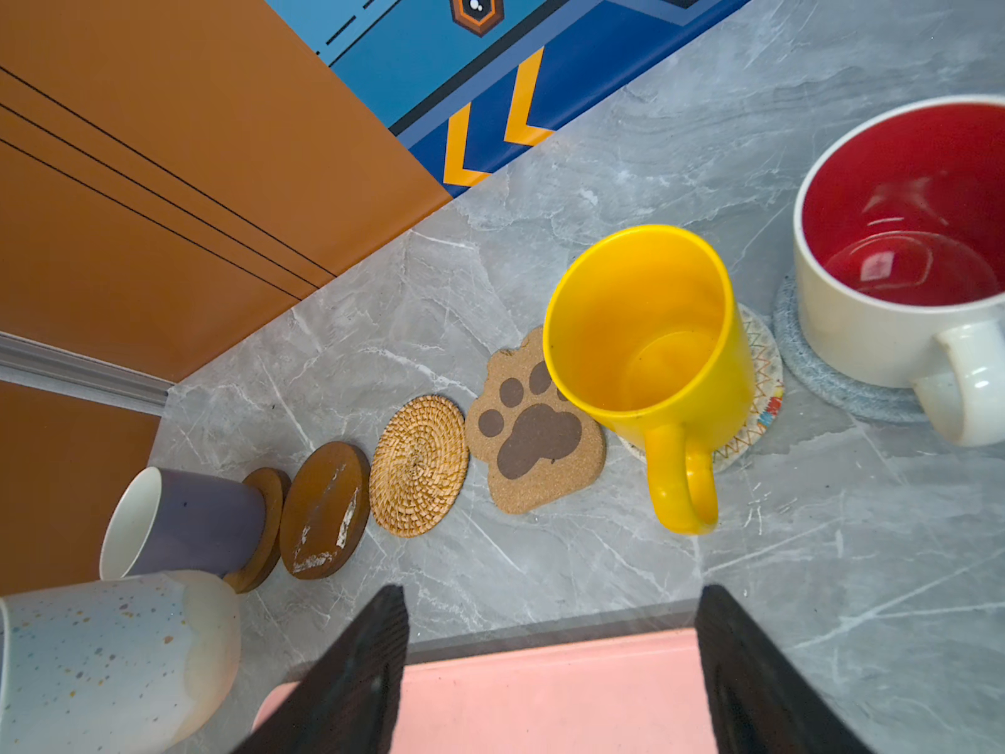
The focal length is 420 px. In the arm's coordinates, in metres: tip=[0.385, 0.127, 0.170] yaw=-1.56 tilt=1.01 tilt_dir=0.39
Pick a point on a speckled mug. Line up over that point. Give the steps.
Speckled mug: at (105, 663)
Spot straight below the gripper: (706, 588)
Error right in the picture ≈ -0.250 m
Error up in the picture ≈ -0.028 m
Picture right, in the arm's axes = (cos(yaw), sin(yaw)) = (cos(-1.56), sin(-1.56)) = (0.011, -1.000)
Picture up, in the arm's axes = (-sin(yaw), cos(yaw)) = (1.000, 0.011)
Move = error right × picture right + error up × picture up = -0.250 × (0.011, -1.000) + (-0.028) × (1.000, 0.011) = (-0.031, 0.250) m
New position = tip + move = (0.385, 0.127) + (-0.031, 0.250) = (0.354, 0.377) m
Distance to move = √((-0.031)² + 0.250²) = 0.252 m
Lined up already (within 0.02 m)? 0.252 ≥ 0.02, so no
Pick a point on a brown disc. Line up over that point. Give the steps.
Brown disc: at (419, 464)
Spot straight below the gripper: (706, 588)
Error right in the picture ≈ -0.212 m
Error up in the picture ≈ 0.083 m
Picture right, in the arm's axes = (cos(yaw), sin(yaw)) = (cos(-1.56), sin(-1.56)) = (0.011, -1.000)
Picture up, in the arm's axes = (-sin(yaw), cos(yaw)) = (1.000, 0.011)
Move = error right × picture right + error up × picture up = -0.212 × (0.011, -1.000) + 0.083 × (1.000, 0.011) = (0.081, 0.213) m
New position = tip + move = (0.385, 0.127) + (0.081, 0.213) = (0.466, 0.340) m
Distance to move = √(0.081² + 0.213²) = 0.228 m
Lined up already (within 0.02 m)? 0.228 ≥ 0.02, so no
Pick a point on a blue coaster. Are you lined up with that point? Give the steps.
Blue coaster: at (884, 404)
Spot straight below the gripper: (706, 588)
Error right in the picture ≈ 0.096 m
Error up in the picture ≈ 0.075 m
Picture right, in the arm's axes = (cos(yaw), sin(yaw)) = (cos(-1.56), sin(-1.56)) = (0.011, -1.000)
Picture up, in the arm's axes = (-sin(yaw), cos(yaw)) = (1.000, 0.011)
Move = error right × picture right + error up × picture up = 0.096 × (0.011, -1.000) + 0.075 × (1.000, 0.011) = (0.076, -0.095) m
New position = tip + move = (0.385, 0.127) + (0.076, -0.095) = (0.461, 0.032) m
Distance to move = √(0.076² + (-0.095)²) = 0.122 m
Lined up (within 0.02 m)? 0.122 ≥ 0.02, so no
